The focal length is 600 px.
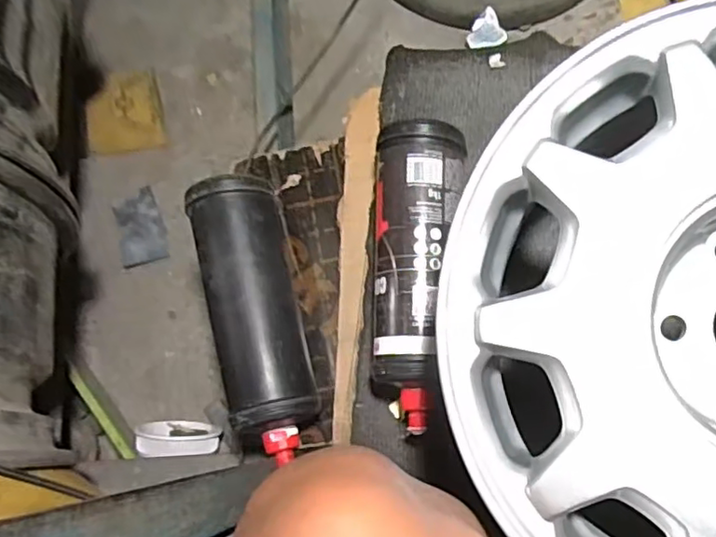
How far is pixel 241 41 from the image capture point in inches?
36.66

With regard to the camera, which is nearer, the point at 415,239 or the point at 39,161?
the point at 415,239

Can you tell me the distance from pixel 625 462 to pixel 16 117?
0.581 metres

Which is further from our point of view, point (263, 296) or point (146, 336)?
point (146, 336)

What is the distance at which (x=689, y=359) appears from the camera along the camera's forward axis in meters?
0.378

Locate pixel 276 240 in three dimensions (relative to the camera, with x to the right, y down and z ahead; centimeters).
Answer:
(-7.0, -2.3, 59.4)

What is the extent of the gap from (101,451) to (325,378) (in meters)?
0.378

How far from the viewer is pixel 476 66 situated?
2.063 feet

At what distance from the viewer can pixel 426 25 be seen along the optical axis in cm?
86.0

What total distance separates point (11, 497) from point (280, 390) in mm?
200

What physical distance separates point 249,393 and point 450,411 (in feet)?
0.760

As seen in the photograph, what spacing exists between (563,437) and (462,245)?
13.9 cm

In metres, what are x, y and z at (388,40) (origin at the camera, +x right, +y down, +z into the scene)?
(0.051, -0.311, 0.884)

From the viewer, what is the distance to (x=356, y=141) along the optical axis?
0.643 metres

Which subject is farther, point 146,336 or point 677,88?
point 146,336

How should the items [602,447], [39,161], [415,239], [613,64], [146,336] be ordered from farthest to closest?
[146,336] → [39,161] → [415,239] → [613,64] → [602,447]

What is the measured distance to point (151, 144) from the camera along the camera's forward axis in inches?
35.74

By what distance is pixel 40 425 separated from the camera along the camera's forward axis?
0.546 metres

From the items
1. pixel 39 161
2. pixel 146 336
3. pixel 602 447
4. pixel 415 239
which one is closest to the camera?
pixel 602 447

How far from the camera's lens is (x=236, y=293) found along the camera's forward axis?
57.2cm

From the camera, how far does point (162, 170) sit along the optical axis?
2.950 ft

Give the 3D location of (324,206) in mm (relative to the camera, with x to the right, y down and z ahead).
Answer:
(-28, -60, 647)

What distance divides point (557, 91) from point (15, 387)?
1.607 ft
